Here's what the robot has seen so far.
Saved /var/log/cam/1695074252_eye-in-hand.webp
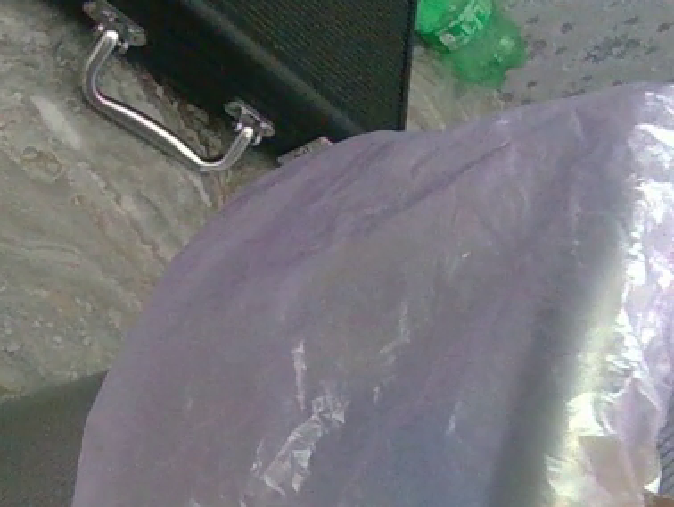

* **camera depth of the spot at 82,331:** 334 millimeters
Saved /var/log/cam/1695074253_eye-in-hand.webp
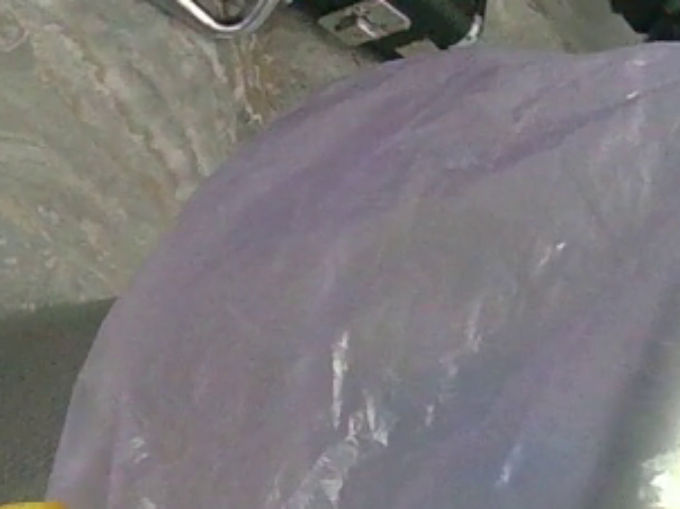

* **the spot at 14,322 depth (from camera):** 316 millimeters
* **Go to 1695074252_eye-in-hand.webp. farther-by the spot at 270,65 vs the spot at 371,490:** 319 millimeters
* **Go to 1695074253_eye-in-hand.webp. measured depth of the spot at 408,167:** 92 millimeters
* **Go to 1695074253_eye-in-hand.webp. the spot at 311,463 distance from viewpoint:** 76 millimeters
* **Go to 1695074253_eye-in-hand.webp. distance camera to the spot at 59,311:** 320 millimeters
